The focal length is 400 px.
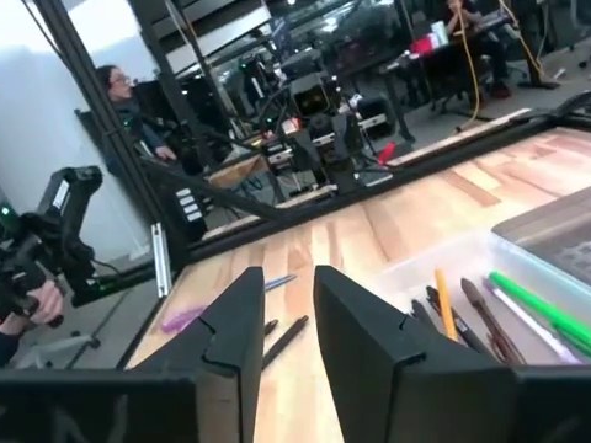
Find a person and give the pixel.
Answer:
[132, 112]

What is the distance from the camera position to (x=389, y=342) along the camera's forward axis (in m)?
0.068

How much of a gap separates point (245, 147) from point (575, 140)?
1.676m

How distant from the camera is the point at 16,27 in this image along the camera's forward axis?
3.641 m

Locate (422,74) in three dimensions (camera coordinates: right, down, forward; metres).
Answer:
(1.249, -1.455, 4.069)

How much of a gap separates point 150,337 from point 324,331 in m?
0.546

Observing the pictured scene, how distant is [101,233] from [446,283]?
4088 mm

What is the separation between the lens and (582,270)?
357 millimetres

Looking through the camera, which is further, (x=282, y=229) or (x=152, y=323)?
(x=282, y=229)

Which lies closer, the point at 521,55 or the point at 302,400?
the point at 302,400

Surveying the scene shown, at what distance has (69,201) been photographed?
832 mm

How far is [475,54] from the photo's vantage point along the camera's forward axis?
159.13 inches

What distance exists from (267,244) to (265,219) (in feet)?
0.264

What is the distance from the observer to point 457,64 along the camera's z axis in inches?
159.96

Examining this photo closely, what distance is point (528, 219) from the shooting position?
43.5 centimetres

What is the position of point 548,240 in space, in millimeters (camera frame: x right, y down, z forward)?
(245, 19, 411)

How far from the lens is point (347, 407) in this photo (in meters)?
0.083

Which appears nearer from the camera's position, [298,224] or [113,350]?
[298,224]
